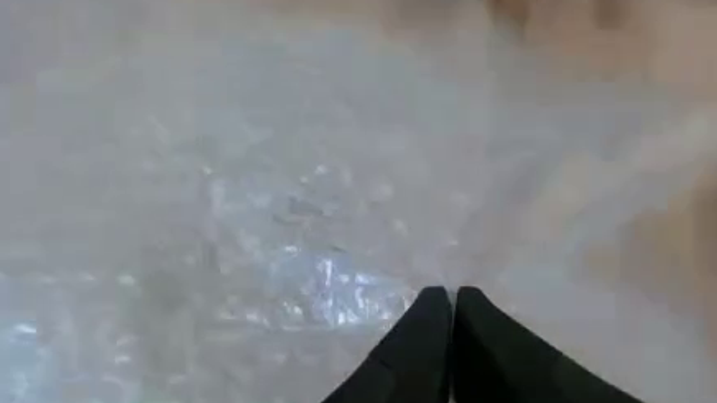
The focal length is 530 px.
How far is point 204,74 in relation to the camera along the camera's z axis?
24.1 centimetres

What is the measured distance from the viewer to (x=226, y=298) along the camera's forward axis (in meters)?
0.211

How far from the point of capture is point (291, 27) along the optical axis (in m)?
0.260

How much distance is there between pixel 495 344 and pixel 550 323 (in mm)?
183

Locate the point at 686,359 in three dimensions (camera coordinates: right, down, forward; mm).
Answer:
(165, 79, 250)

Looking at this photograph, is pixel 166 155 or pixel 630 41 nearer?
pixel 166 155

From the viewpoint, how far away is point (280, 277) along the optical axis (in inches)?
8.61

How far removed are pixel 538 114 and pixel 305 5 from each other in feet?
0.432

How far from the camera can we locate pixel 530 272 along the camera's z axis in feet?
0.807

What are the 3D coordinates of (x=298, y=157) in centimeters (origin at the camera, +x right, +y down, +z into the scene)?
(-2.6, -1.9, 23.8)

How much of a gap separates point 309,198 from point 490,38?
139mm

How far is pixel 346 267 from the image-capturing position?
0.742 feet

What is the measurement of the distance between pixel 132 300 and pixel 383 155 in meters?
0.121

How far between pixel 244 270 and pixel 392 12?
153mm

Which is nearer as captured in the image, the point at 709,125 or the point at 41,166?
the point at 41,166

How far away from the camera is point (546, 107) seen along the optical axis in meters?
0.281

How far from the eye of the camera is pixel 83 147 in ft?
0.719

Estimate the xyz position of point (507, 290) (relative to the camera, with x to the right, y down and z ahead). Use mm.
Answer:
(69, 41, 240)

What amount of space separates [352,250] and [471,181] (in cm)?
6.9

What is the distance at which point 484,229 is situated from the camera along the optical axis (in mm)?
248
